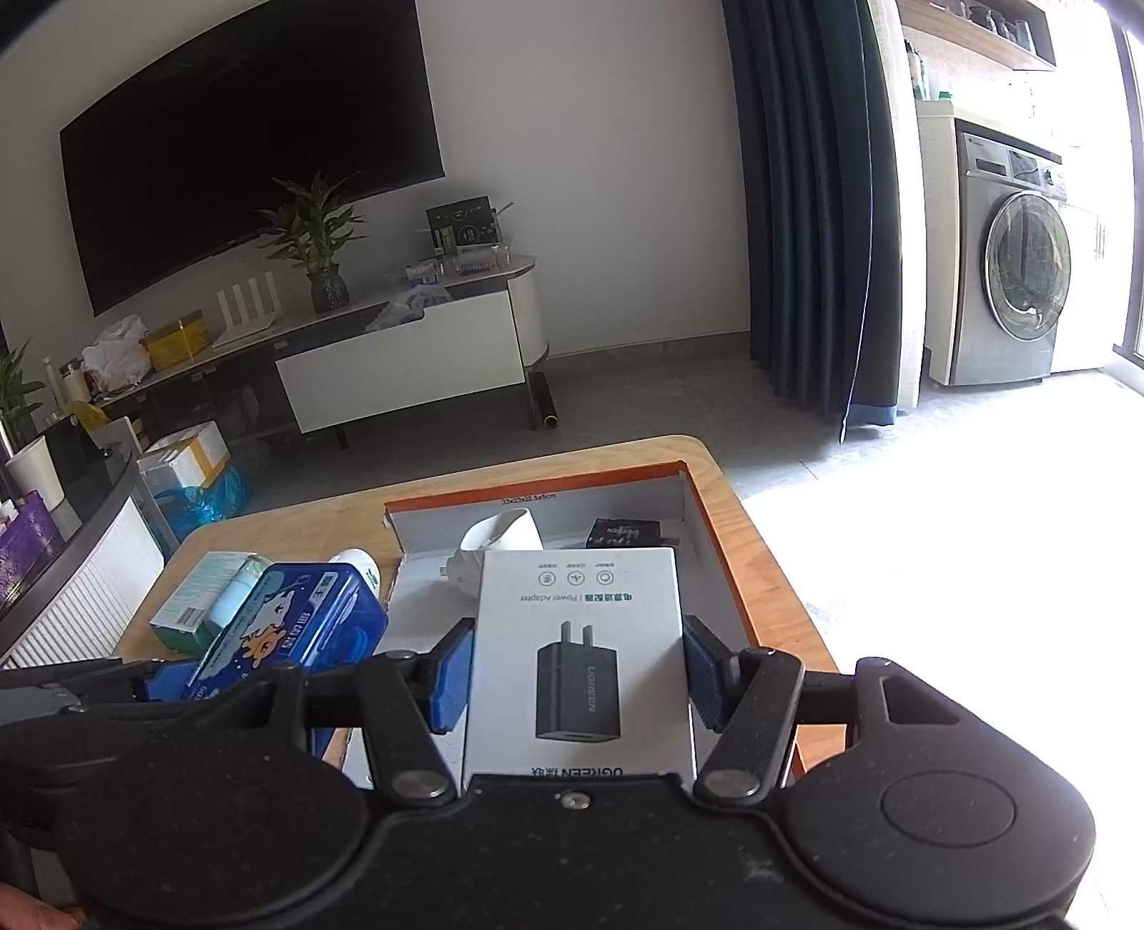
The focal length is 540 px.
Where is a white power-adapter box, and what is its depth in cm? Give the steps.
Position in the image: (579, 644)
Edges: (473, 665), (685, 667)
Apparent span = sqrt((685 - 473)^2 + (667 - 665)^2) = 212 px
Physical span: about 4.7 cm
Distance from the camera = focal length * physical span / apparent span = 540 * 4.7 / 212 = 12.0 cm
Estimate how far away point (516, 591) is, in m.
0.129
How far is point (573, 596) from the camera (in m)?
0.127
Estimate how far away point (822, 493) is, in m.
1.026
